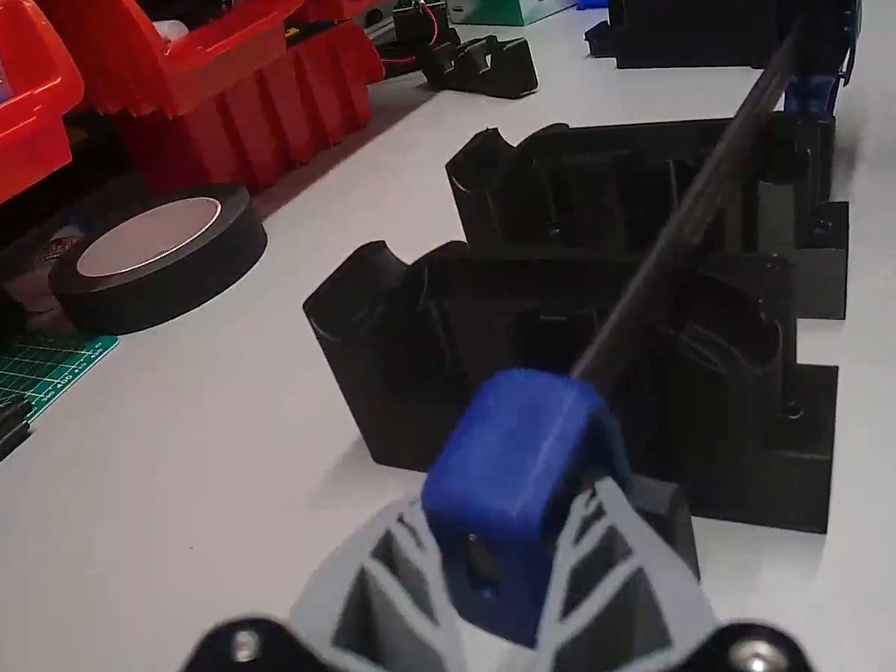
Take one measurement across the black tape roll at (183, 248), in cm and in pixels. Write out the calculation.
True span ~ 10.1 cm
Opposite edges: (64, 307), (254, 216)
Span in pixels = sqrt((254 - 64)**2 + (307 - 216)**2) = 211 px
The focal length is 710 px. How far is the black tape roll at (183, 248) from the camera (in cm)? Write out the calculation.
Distance from the camera = focal length * true span / span in pixels = 710 * 10.1 / 211 = 34.0 cm
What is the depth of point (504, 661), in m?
0.15
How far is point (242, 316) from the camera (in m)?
0.31
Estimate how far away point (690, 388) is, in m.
0.15
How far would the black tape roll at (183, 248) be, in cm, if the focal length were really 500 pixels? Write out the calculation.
Distance from the camera = focal length * true span / span in pixels = 500 * 10.1 / 211 = 23.9 cm
